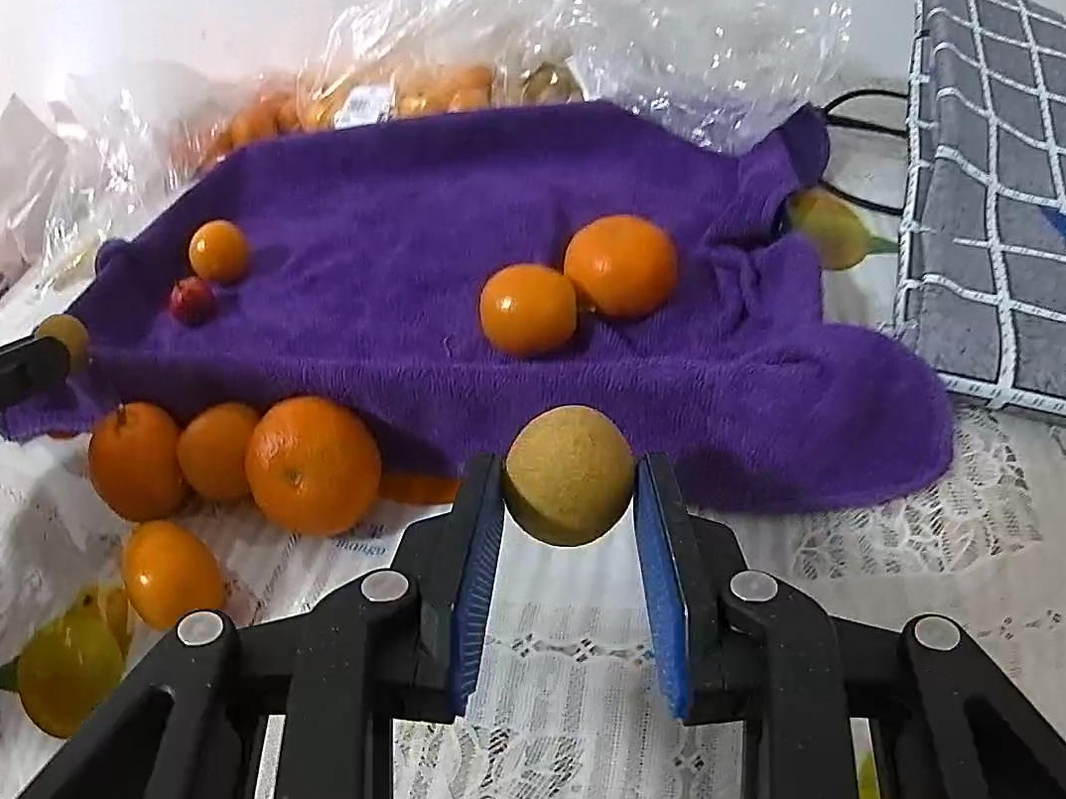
To grasp the tan round fruit located at x=570, y=462, the gripper must open about 3 centimetres.
As far as I can tell, the towel located at x=377, y=233 is 30 centimetres from the camera.
The camera sees the orange located at x=311, y=453 at a depth of 16 centimetres.
The direct distance between the orange located at x=311, y=453 and the tan round fruit located at x=570, y=462 works out to 9 centimetres.
Along the camera's viewing axis, the tan round fruit located at x=570, y=462 is 11 centimetres out.
